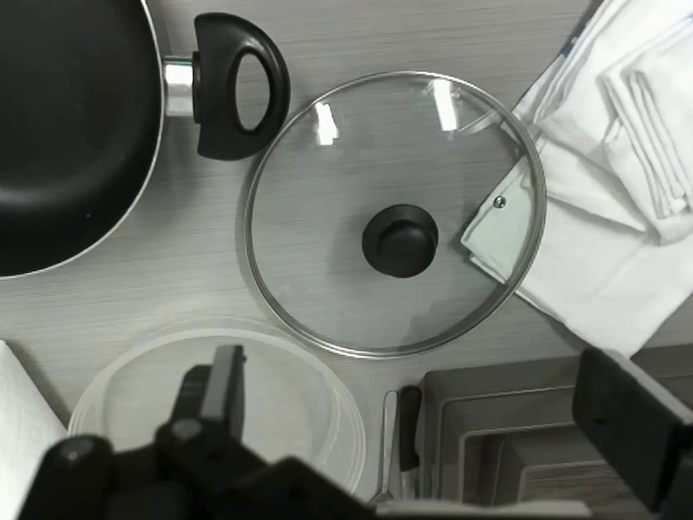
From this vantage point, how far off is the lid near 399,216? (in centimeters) Maybe 45.9 cm.
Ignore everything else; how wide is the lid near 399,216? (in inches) roughly 9.8 in
